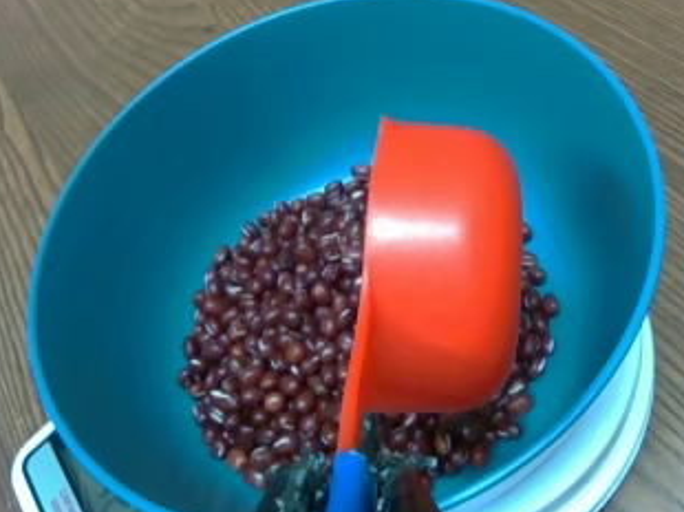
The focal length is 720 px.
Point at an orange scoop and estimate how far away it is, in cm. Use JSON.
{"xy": [444, 237], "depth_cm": 13.4}
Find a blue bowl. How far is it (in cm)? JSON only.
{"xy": [252, 124], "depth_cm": 25.3}
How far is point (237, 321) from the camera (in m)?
0.232
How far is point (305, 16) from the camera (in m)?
0.234
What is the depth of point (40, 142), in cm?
39.4
